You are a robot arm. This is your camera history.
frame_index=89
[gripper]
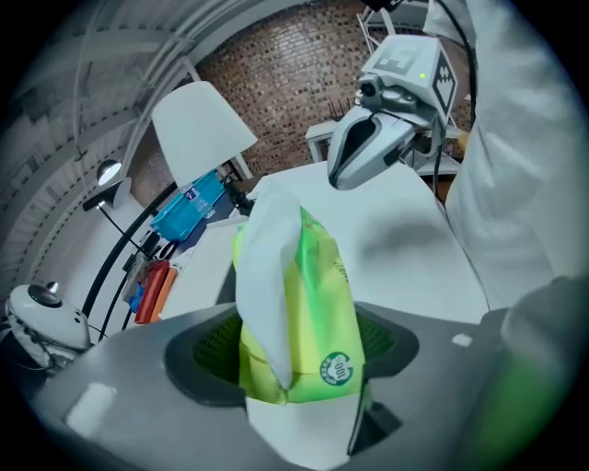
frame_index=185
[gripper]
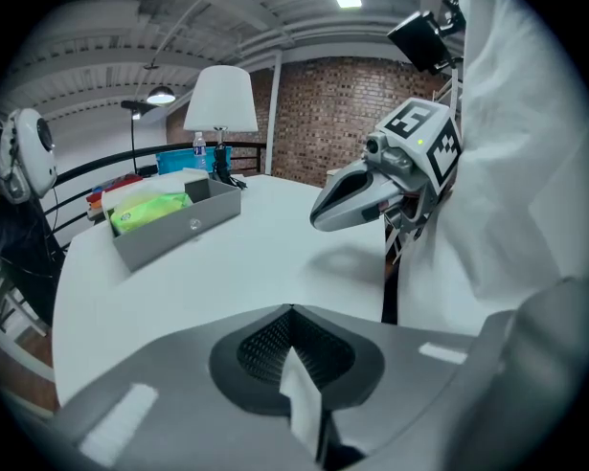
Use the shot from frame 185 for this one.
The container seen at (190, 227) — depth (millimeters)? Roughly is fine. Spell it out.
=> Two hundred twelve millimetres
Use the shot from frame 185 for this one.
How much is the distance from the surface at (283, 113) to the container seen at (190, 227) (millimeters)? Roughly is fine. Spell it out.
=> Two thousand six hundred thirty-nine millimetres
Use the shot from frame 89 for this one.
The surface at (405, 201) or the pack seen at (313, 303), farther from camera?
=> The surface at (405, 201)
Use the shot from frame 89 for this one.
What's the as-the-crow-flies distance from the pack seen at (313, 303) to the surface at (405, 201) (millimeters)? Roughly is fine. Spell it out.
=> Three hundred forty-three millimetres
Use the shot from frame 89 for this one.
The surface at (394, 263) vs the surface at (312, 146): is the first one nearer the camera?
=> Yes
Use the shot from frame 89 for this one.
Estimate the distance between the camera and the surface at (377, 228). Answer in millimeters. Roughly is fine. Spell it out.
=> Two hundred fifty-four millimetres
